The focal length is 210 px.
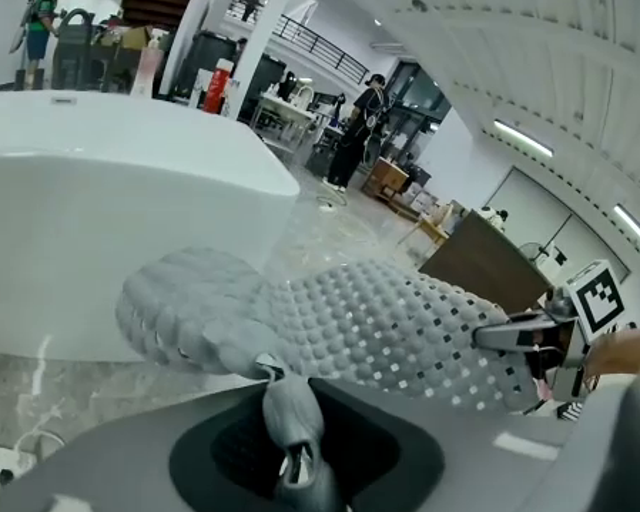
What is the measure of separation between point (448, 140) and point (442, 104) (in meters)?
1.373

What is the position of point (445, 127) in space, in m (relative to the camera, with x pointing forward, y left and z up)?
(5.241, -3.546, 3.633)

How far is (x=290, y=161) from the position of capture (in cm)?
310.2

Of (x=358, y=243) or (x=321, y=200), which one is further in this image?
(x=321, y=200)

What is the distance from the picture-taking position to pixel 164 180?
0.233 meters

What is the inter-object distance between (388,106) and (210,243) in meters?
3.351

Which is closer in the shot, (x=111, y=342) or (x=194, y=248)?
(x=194, y=248)

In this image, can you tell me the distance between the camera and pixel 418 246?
3.229 metres

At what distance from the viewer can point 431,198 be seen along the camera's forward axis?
5.208m

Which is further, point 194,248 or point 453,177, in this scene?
point 453,177

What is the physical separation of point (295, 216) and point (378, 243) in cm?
99.5

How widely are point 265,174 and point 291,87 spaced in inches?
166.85

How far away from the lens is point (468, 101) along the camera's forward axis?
366.1 centimetres

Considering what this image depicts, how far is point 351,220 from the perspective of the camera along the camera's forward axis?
2446mm

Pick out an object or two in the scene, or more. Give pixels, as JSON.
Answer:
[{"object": "mat", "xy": [349, 320]}]

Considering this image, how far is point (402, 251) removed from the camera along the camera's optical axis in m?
2.535

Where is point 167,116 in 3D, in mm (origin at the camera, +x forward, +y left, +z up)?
(466, 416, 406)

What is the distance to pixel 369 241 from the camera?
7.134 feet
